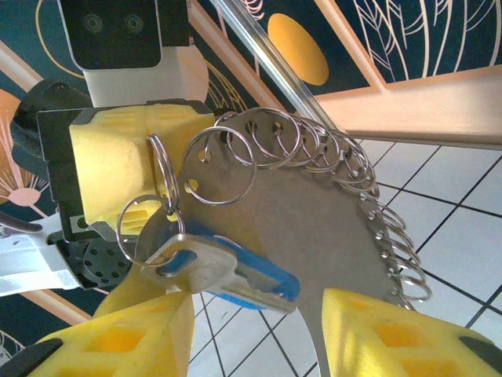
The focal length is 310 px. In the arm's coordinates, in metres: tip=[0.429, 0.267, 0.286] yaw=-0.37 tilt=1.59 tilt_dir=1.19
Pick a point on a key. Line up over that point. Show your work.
Key: at (236, 276)
Where the gripper would land: (257, 306)
Gap right in the image ≈ -0.002 m
Gap up in the image ≈ 0.008 m
Image right, in the arm's axes = (cos(yaw), sin(yaw)) = (cos(-0.37), sin(-0.37)) = (0.932, -0.362)
Image up, in the arm's axes = (-sin(yaw), cos(yaw)) = (0.362, 0.932)
Move = gap right · image right + gap up · image up = -0.002 · (0.932, -0.362) + 0.008 · (0.362, 0.932) = (0.001, 0.008) m
Target = tip + move = (0.429, 0.267) + (0.001, 0.008) = (0.430, 0.275) m
Distance to move = √(0.001² + 0.008²) = 0.008 m
Lined up to begin with (within 0.02 m)? 0.008 < 0.02, so yes
